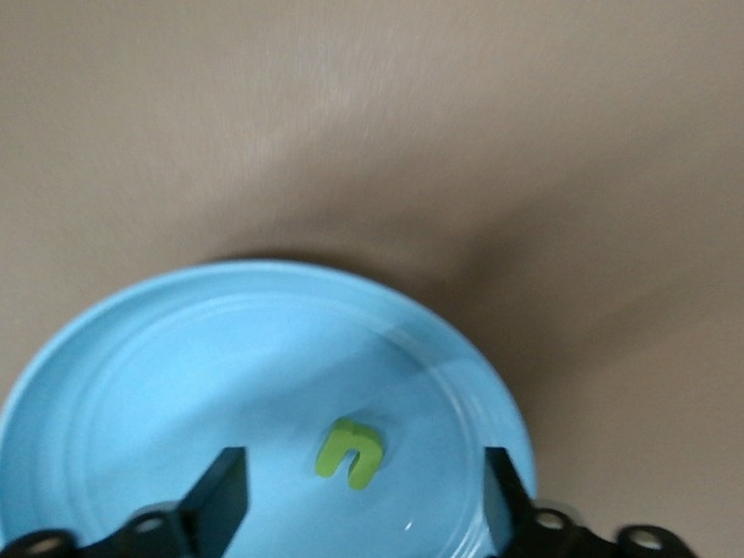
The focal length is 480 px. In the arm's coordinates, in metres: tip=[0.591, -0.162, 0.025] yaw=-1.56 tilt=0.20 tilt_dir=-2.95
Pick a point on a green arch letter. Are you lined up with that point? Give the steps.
Green arch letter: at (346, 437)
Spot straight below the gripper: (366, 431)
Gap right in the picture ≈ -0.008 m
Gap up in the picture ≈ -0.002 m
Picture right, in the arm's axes = (cos(yaw), sin(yaw)) = (cos(-1.56), sin(-1.56)) = (0.011, -1.000)
Picture up, in the arm's axes = (-sin(yaw), cos(yaw)) = (1.000, 0.011)
Move = gap right × picture right + gap up × picture up = -0.008 × (0.011, -1.000) + (-0.002) × (1.000, 0.011) = (-0.002, 0.008) m
New position = tip + move = (0.591, -0.162) + (-0.002, 0.008) = (0.589, -0.154) m
Distance to move = √((-0.002)² + 0.008²) = 0.008 m
Lined up (within 0.02 m)? 0.008 < 0.02, so yes
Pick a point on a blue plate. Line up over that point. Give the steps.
Blue plate: at (204, 359)
Spot straight below the gripper: (366, 431)
Gap right in the picture ≈ -0.060 m
Gap up in the picture ≈ 0.030 m
Picture right, in the arm's axes = (cos(yaw), sin(yaw)) = (cos(-1.56), sin(-1.56)) = (0.011, -1.000)
Picture up, in the arm's axes = (-sin(yaw), cos(yaw)) = (1.000, 0.011)
Move = gap right × picture right + gap up × picture up = -0.060 × (0.011, -1.000) + 0.030 × (1.000, 0.011) = (0.029, 0.060) m
New position = tip + move = (0.591, -0.162) + (0.029, 0.060) = (0.620, -0.102) m
Distance to move = √(0.029² + 0.060²) = 0.067 m
Lined up before the move (within 0.02 m)? 0.067 ≥ 0.02, so no
